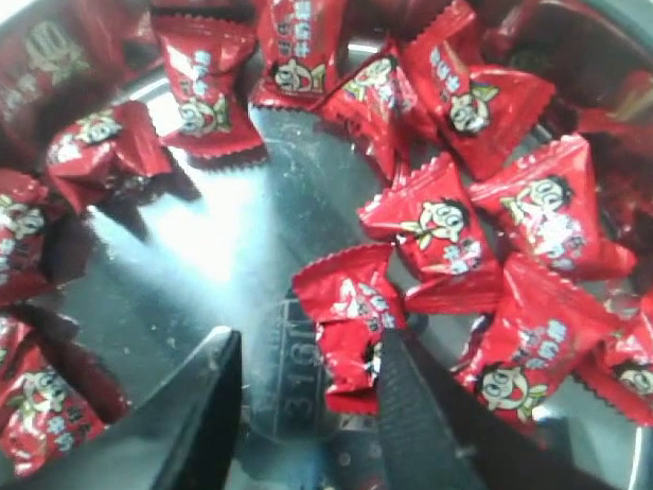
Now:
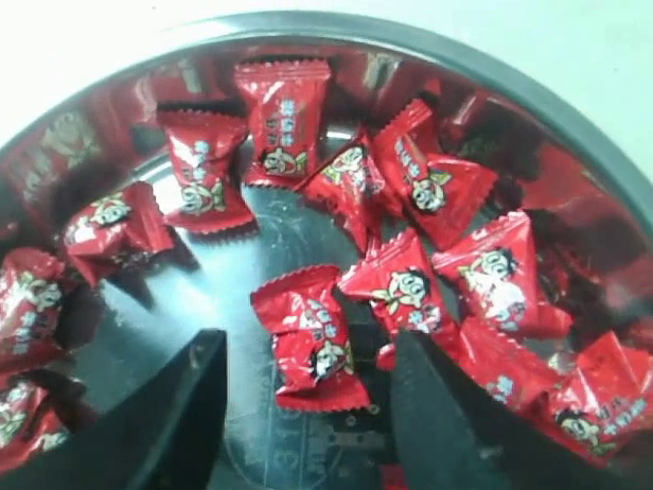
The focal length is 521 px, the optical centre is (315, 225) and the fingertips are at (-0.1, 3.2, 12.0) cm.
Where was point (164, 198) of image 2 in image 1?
[161, 118]
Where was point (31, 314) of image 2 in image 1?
[9, 241]
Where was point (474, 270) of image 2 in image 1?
[521, 201]
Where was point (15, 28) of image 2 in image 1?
out of view
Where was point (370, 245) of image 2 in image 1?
[398, 172]
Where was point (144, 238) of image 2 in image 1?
[138, 160]
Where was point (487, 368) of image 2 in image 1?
[535, 311]
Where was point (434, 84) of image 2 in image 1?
out of view
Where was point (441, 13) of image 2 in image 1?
out of view
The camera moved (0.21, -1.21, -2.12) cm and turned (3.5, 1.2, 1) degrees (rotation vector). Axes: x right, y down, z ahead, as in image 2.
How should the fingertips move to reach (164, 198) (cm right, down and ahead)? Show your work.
In image 1: (161, 118)
Lens distortion: small
With the camera's turn undone = (161, 118) rotated by (-3.5, -1.2, -1) degrees = (149, 153)
Disparity in y = 153 − 198 = -45 px
Pixels from centre = 153 − 225 = -72 px
Depth = (focal length × move down − pixels from centre × move ahead) ÷ disparity = (521 × (-1.21) − (-72) × (-2.12)) ÷ (-45) = (-630.41 − 152.64) ÷ (-45) = -783.05 ÷ (-45) = 17.4 cm
Right of the camera = (x − centre x) × depth ÷ focal length = (164 − 315) × 17.4 ÷ 521 = -5.0 cm
Down from the camera = (y − centre y) × depth ÷ focal length = (198 − 225) × 17.4 ÷ 521 = -0.9 cm
Offset = (right, down, depth) − fingertips = (-5.0, -0.9, 17.4) − (-0.1, 3.2, 12.0) = (-4.9, -4.1, 5.4) cm
Between the fingers? no
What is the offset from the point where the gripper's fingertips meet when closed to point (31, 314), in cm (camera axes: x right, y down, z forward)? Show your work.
In image 1: (9, 241)
Lens distortion: small
With the camera's turn undone = (9, 241) rotated by (-3.5, -1.2, -1) degrees = (-7, 279)
Disparity in x = -7 − 31 = -38 px
Pixels from centre = -7 − 315 = -322 px
Depth = (focal length × move right − pixels from centre × move ahead) ÷ disparity = (521 × 0.21 − (-322) × (-2.12)) ÷ (-38) = (109.41 − 682.64) ÷ (-38) = -573.23 ÷ (-38) = 15.1 cm
Right of the camera ≈ -8.1 cm
Down from the camera ≈ 2.5 cm
Offset = (right, down, depth) − fingertips = (-8.1, 2.5, 15.1) − (-0.1, 3.2, 12.0) = (-8.0, -0.7, 3.1) cm
Between the fingers? no
